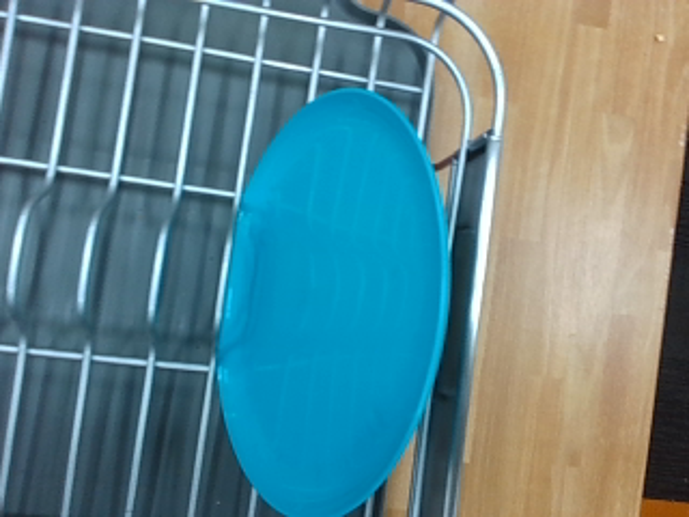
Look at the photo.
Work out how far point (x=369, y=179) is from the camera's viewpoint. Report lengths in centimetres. approx. 26.7 cm
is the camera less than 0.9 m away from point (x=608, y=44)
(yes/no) yes
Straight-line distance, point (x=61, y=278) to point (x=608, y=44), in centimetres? approx. 36.3 cm
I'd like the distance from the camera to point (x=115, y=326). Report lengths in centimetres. approx. 34.9 cm
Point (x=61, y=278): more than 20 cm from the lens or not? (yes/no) yes
